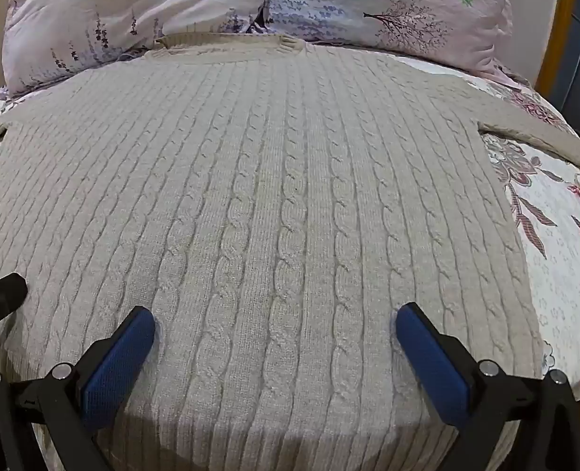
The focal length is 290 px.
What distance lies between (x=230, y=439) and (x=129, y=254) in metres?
0.098

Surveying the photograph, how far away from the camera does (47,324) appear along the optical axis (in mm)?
101

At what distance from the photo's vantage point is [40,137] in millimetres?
208

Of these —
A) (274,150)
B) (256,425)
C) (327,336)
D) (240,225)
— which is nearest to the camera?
(256,425)

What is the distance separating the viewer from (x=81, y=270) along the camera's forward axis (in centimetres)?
12.2

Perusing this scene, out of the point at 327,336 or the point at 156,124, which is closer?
the point at 327,336

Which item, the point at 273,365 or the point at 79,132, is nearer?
the point at 273,365

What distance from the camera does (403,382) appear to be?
100mm

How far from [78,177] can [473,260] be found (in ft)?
0.856

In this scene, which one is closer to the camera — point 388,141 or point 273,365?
point 273,365

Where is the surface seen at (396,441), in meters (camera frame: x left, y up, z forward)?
(-0.041, -0.079, 0.086)

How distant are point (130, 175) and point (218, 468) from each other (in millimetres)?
174

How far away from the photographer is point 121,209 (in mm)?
149

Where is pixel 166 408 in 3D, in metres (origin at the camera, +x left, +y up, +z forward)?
(0.046, -0.067, 0.089)

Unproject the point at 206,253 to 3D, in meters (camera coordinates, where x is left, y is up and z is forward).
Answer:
(0.039, -0.009, 0.133)

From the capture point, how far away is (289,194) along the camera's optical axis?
159 millimetres

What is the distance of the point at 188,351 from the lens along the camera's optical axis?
0.344 ft

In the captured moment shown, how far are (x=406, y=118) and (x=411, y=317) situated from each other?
0.619 ft

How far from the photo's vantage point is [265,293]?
0.122 m

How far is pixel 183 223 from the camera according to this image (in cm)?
14.3

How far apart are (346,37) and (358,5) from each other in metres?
0.060

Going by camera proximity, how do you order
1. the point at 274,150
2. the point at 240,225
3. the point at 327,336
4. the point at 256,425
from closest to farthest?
1. the point at 256,425
2. the point at 327,336
3. the point at 240,225
4. the point at 274,150

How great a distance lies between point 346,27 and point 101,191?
0.402 m
